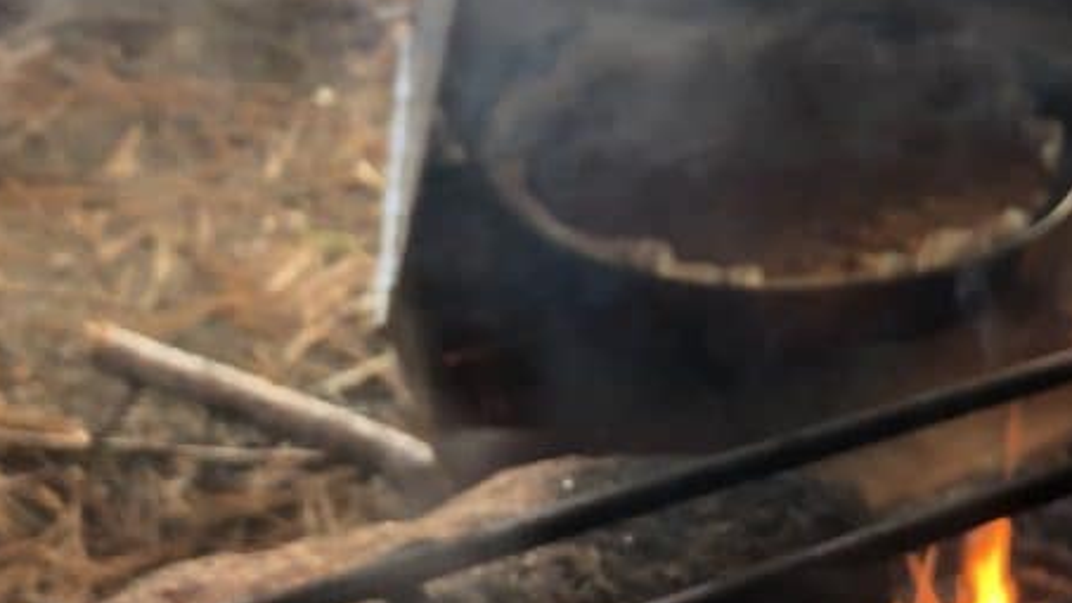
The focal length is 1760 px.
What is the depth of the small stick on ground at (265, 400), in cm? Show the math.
Edge pixels: (87, 335), (442, 475)
Physical size ≈ 16.9 cm
Apparent size = √((442 − 87)² + (475 − 335)²) = 382 px
Depth = focal length × physical size ÷ apparent size = 1760 × 16.9 ÷ 382 = 77.9 cm
